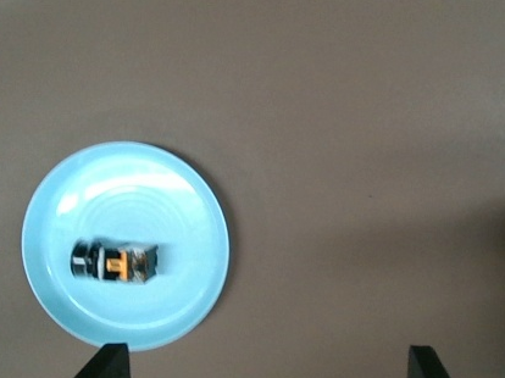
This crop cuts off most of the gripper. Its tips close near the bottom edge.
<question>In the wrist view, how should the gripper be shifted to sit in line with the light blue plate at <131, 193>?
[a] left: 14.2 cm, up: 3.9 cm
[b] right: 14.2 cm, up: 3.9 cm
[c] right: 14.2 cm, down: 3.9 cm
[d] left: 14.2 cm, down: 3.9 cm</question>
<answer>a</answer>
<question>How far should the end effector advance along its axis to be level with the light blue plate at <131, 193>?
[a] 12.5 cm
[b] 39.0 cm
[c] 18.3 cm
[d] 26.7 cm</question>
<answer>d</answer>
